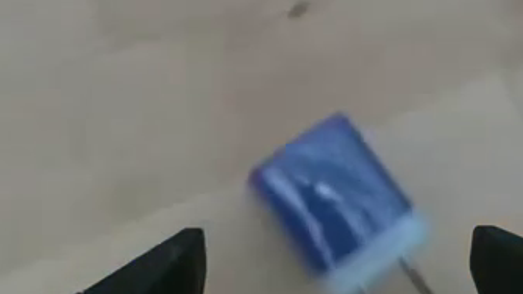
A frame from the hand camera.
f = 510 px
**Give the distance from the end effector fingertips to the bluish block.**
0.2 inches

